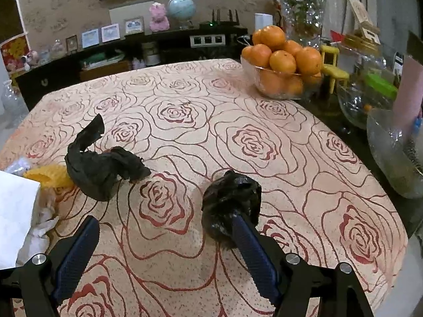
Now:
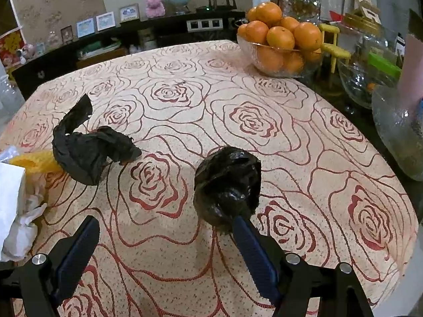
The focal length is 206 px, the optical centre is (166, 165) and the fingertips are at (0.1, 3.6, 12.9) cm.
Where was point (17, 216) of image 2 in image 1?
[31, 227]
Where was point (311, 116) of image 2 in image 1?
[309, 139]
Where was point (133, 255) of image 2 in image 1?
[143, 267]
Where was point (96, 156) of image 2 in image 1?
[108, 174]
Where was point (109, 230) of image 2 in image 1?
[121, 244]
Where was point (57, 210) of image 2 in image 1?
[68, 223]
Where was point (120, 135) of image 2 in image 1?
[131, 155]
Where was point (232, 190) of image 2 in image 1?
[235, 211]
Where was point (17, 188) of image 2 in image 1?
[32, 201]
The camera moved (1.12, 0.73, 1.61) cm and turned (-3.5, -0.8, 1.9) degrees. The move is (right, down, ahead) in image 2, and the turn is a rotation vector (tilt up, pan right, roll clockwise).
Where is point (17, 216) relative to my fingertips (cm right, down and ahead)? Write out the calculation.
Match in image 1: (31, 227)
Lens distortion: too large to triangulate
Estimated depth ~ 14.6 cm
Right of the camera ~ -13.4 cm
Down from the camera ~ 4.5 cm
Offset = (right, down, depth) - fingertips = (-13.4, 4.5, 14.6) - (0.1, 3.6, 12.9) = (-13.5, 0.9, 1.7) cm
Is that point where the fingertips would close? no
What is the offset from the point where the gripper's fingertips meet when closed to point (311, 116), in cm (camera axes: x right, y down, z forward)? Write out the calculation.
Match in image 1: (309, 139)
Lens distortion: too large to triangulate
Estimated depth ~ 22.4 cm
Right of the camera ~ 19.9 cm
Down from the camera ~ -6.7 cm
Offset = (right, down, depth) - fingertips = (19.9, -6.7, 22.4) - (0.1, 3.6, 12.9) = (19.8, -10.3, 9.5) cm
Is that point where the fingertips would close? no
